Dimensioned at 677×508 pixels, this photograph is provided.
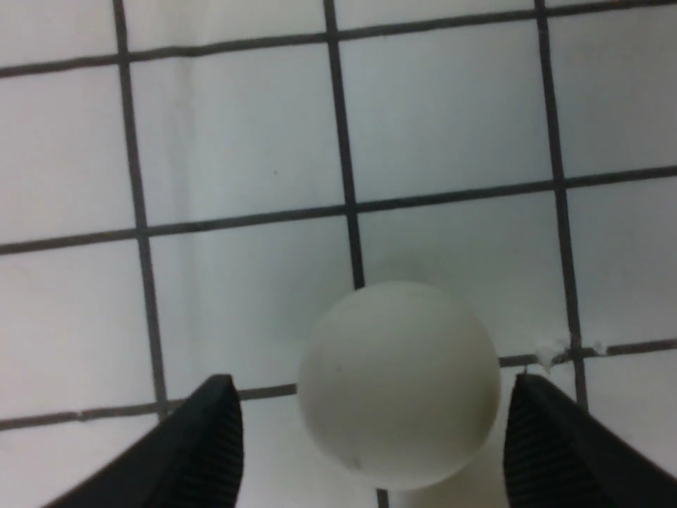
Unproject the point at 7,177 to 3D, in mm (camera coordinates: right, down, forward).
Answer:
(-76, -18, 150)

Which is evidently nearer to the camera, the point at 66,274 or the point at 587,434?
the point at 587,434

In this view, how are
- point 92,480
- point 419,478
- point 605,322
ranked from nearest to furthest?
1. point 92,480
2. point 419,478
3. point 605,322

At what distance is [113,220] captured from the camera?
0.150m

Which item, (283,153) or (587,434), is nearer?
(587,434)

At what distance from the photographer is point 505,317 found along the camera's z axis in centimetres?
14.7

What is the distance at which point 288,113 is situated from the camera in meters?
0.149

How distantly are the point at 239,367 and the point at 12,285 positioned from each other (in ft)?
0.181

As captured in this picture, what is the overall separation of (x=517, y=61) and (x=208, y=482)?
112 millimetres

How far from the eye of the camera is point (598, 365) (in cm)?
14.7

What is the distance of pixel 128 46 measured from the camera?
0.150 m

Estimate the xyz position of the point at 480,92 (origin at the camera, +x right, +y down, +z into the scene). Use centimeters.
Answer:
(3.3, -3.8, 14.8)

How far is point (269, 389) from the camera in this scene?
148 millimetres

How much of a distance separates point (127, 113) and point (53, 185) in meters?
0.024

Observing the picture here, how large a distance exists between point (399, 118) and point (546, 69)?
36 mm

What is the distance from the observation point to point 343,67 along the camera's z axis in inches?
5.85

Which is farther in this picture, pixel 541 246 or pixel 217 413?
pixel 541 246

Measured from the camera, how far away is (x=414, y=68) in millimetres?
148

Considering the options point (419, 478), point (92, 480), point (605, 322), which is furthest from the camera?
point (605, 322)

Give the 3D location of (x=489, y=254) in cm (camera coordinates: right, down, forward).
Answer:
(3.5, 0.0, 14.8)

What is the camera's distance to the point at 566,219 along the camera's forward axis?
147 millimetres

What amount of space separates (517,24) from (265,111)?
0.203 feet

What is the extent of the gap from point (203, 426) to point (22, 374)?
2.98 inches
